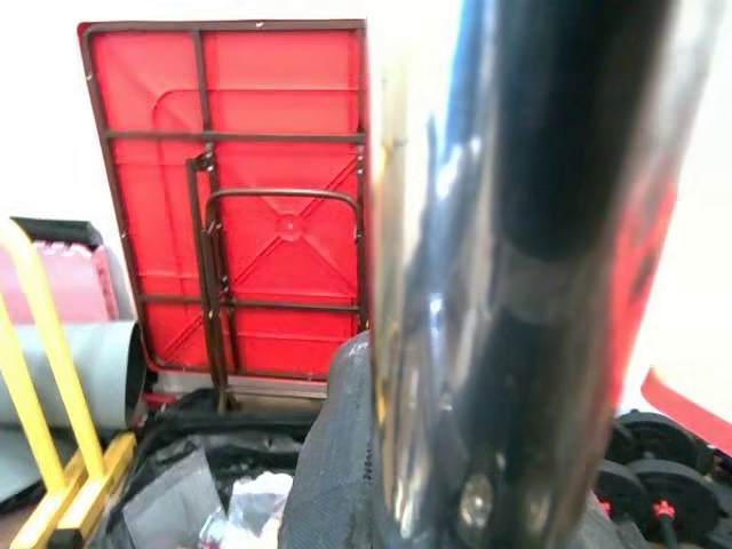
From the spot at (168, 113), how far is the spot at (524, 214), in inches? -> Estimated: 42.4 inches.
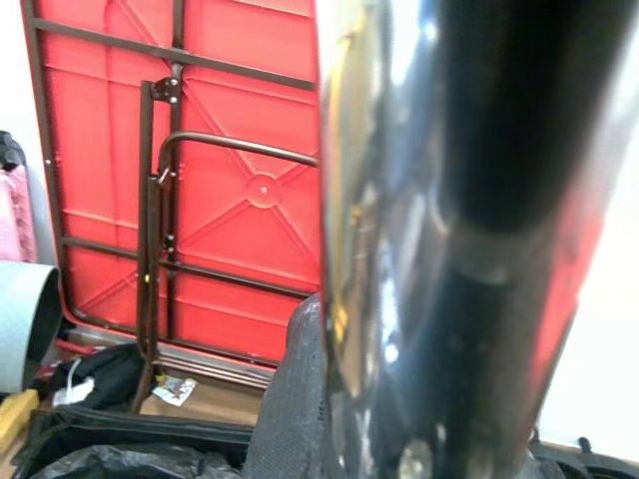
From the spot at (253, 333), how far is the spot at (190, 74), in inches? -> Estimated: 20.9 inches.
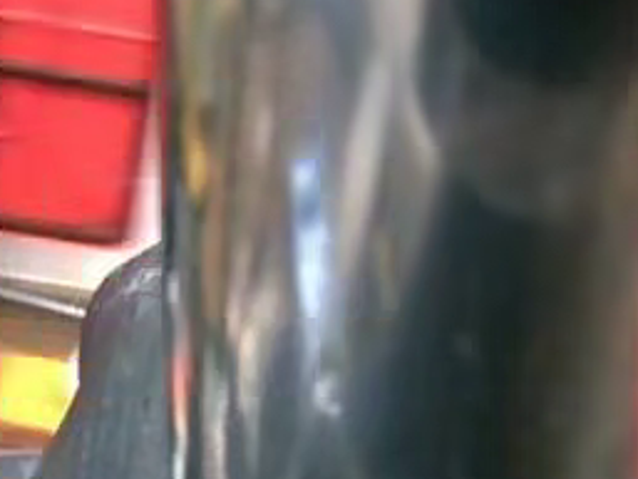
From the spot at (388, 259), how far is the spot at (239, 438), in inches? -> Estimated: 0.8 inches.
